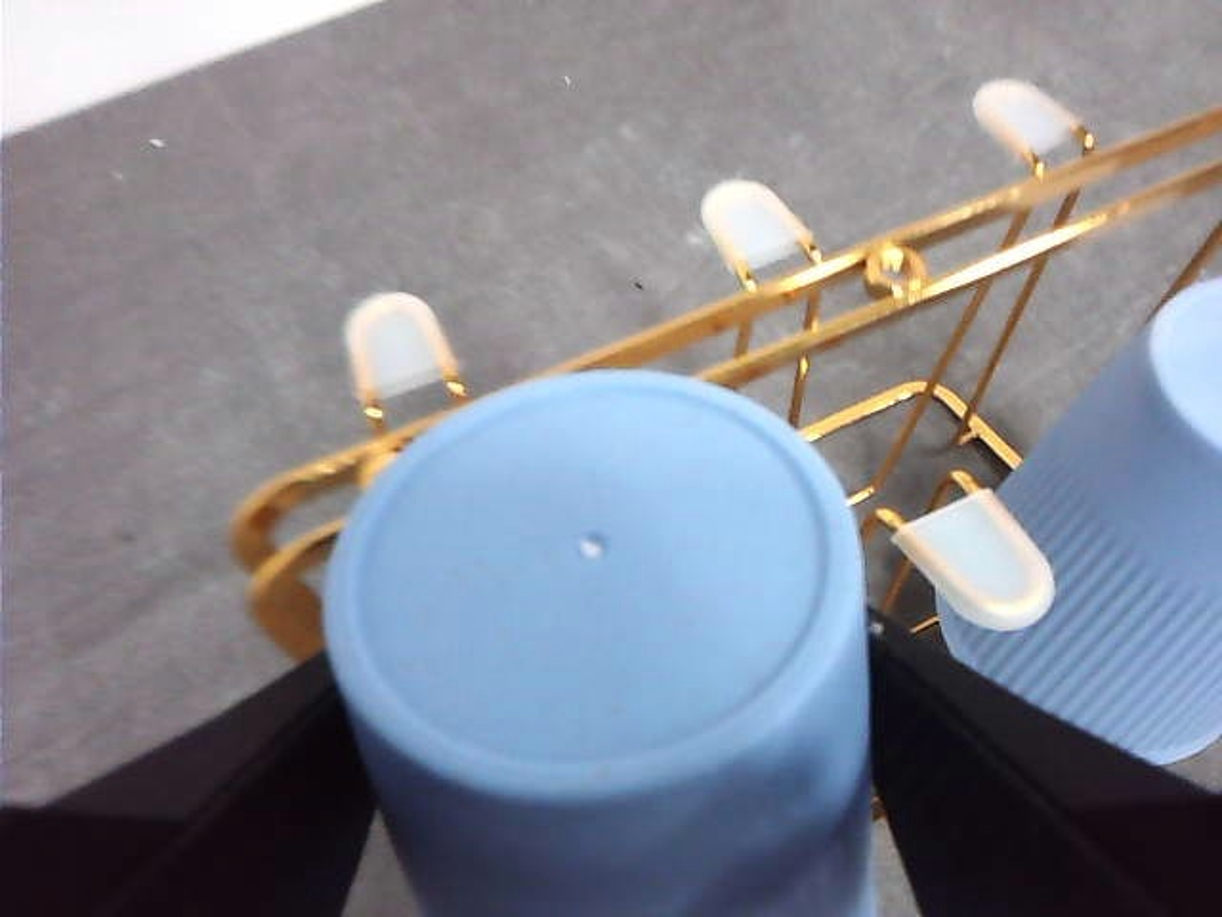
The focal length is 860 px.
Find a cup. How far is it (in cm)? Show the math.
Pixel: (592, 572)
Edge pixels: (329, 650), (867, 641)
Size in pixels = sqrt((867 - 329)^2 + (650 - 641)^2) = 538 px
Actual size ≈ 5.4 cm
Depth = focal length * actual size / size in pixels = 860 * 5.4 / 538 = 8.6 cm
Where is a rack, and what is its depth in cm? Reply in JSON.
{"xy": [632, 344], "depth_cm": 14.8}
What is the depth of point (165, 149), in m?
0.451
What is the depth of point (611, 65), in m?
0.479
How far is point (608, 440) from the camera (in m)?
0.099
